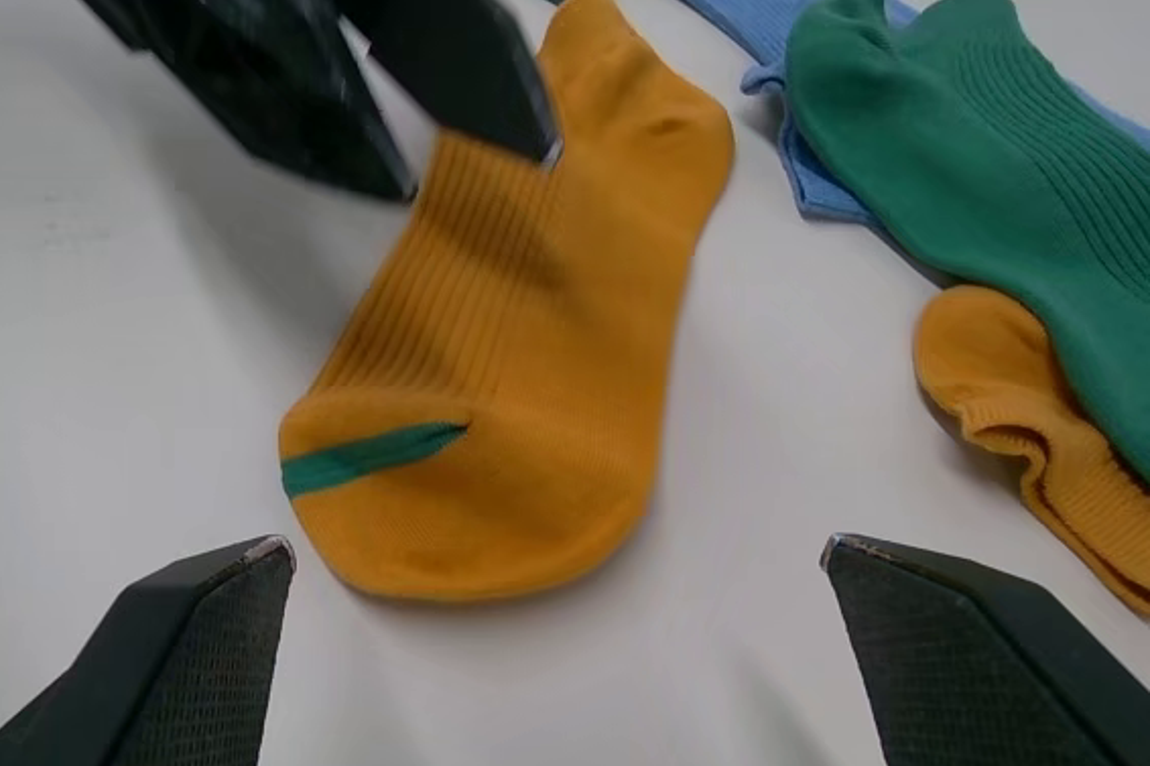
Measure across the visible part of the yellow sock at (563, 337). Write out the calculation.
Physical span ≈ 7.7 cm
Edges: (399, 245), (664, 393)
Span in the image = √((664 − 399)² + (393 − 245)²) = 304 px
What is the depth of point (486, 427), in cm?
16.8
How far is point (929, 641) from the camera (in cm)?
8.0
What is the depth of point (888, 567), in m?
0.088
